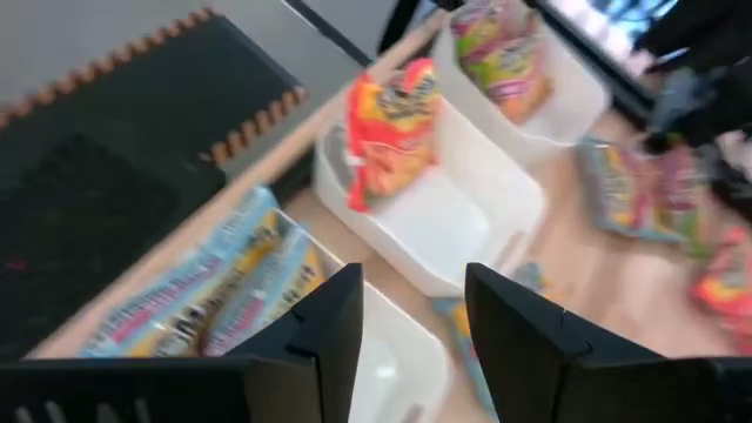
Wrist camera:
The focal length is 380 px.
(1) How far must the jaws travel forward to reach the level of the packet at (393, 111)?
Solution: 23.4cm
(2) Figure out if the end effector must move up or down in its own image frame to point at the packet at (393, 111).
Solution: Up
